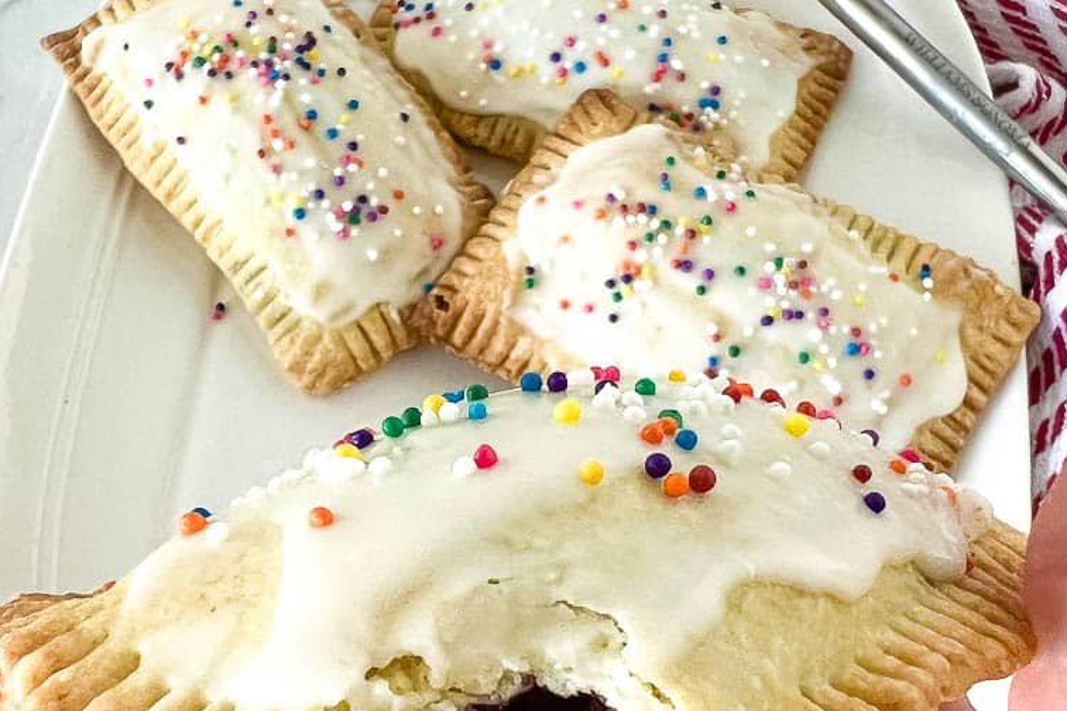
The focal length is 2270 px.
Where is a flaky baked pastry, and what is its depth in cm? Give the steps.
Pixel: (723, 285)
Edges: (473, 234), (1016, 356)
Size in the image = √((1016 − 473)² + (356 − 234)²) = 557 px
Real size ≈ 12.1 cm
Distance = focal length × real size / size in the image = 2270 × 12.1 / 557 = 49.3 cm
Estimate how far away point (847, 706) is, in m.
0.35
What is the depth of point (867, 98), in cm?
52.9
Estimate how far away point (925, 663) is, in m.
0.35
